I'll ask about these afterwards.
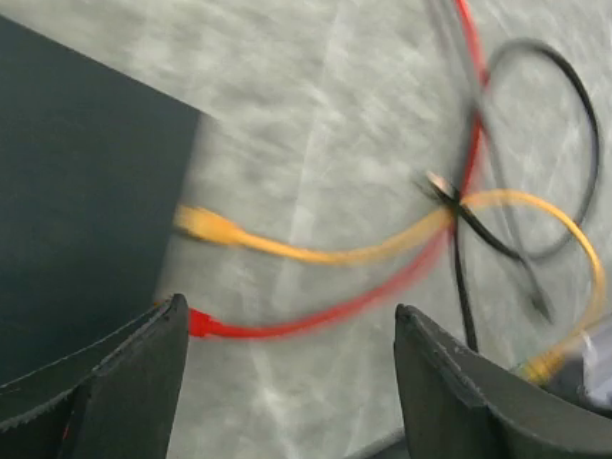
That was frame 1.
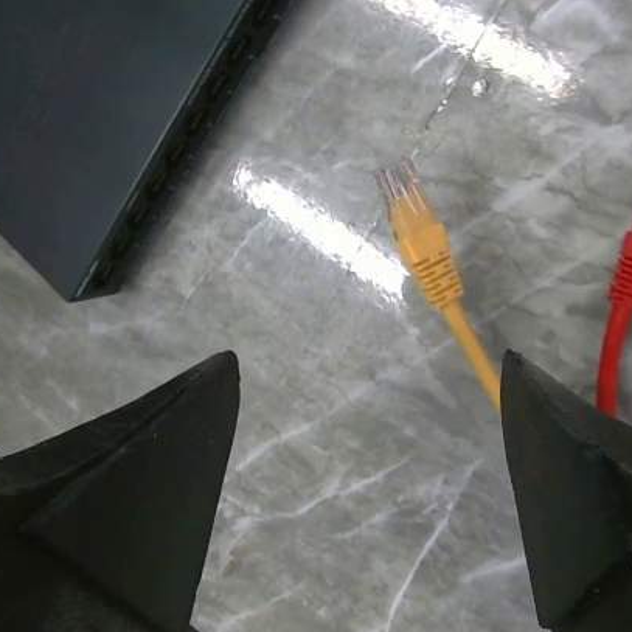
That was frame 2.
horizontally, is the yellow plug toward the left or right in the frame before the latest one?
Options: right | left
left
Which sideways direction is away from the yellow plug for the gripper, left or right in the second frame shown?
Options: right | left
left
